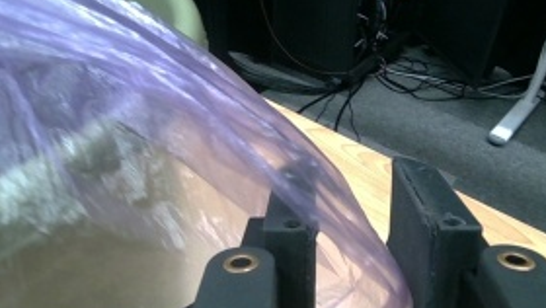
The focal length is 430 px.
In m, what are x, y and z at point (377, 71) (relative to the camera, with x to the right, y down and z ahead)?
(0.469, -0.370, 1.863)

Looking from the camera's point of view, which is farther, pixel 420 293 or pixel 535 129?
pixel 535 129

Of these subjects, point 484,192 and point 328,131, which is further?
point 484,192

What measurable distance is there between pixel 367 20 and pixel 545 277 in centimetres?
175.7

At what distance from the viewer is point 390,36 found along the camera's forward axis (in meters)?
1.891

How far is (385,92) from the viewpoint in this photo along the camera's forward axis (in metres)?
1.768

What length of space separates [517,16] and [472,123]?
428 mm

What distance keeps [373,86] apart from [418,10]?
1.496ft

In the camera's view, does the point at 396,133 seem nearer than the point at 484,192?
No

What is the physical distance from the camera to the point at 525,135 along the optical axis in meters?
1.535

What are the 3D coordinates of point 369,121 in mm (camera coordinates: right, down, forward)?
(373, -123, 1602)

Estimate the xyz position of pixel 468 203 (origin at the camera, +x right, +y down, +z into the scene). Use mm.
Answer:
(169, 43, 349)

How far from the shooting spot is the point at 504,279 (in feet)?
0.194

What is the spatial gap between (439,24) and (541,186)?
0.828 meters

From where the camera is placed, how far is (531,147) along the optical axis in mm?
1479

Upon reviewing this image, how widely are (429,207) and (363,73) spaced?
175.6 cm

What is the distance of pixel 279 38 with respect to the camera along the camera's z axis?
158.1 cm

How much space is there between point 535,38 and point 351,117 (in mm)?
827

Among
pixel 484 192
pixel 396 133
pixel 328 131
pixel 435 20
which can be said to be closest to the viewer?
pixel 328 131

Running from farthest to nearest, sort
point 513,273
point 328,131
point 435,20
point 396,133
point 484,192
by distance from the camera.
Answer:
point 435,20 → point 396,133 → point 484,192 → point 328,131 → point 513,273

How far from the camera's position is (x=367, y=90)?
69.96 inches

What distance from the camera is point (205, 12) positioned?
1487 millimetres

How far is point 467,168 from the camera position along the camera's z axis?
1393mm
